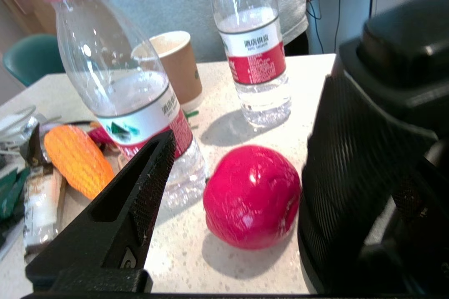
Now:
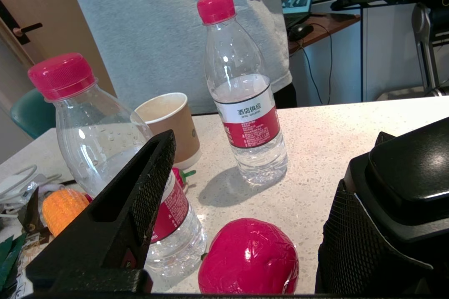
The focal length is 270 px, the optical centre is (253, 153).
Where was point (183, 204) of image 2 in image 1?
[187, 132]
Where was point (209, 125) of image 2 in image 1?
[212, 72]
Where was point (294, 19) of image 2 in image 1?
out of view
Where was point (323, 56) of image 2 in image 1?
[330, 15]
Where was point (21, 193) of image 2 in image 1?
[22, 130]
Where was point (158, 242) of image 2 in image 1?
hidden
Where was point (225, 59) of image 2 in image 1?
out of view
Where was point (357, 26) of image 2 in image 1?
out of view
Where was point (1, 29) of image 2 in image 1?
out of view
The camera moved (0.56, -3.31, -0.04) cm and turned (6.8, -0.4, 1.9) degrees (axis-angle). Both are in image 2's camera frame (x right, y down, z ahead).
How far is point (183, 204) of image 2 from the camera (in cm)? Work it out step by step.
In image 1: (187, 132)
Lens distortion: small
Corrected for the turn = (187, 132) rotated by (-6.8, 0.4, -1.9) degrees = (189, 166)
Disparity in y = 166 - 204 = -38 px
Pixels from centre = 166 - 153 = 13 px
Depth = (focal length · move down - pixels from centre · move ahead) / disparity = (270 · (-3.31) - 13 · (-0.04)) / (-38) = (-893.7 - (-0.52)) / (-38) = -893.18 / (-38) = 23.5 cm
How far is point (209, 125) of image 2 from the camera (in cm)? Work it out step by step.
In image 1: (212, 72)
Lens distortion: small
Corrected for the turn = (212, 72) rotated by (-6.8, 0.4, -1.9) degrees = (213, 107)
Disparity in y = 107 - 125 = -18 px
Pixels from centre = 107 - 153 = -46 px
Depth = (focal length · move down - pixels from centre · move ahead) / disparity = (270 · (-3.31) - (-46) · (-0.04)) / (-18) = (-893.7 - 1.84) / (-18) = -895.54 / (-18) = 49.8 cm
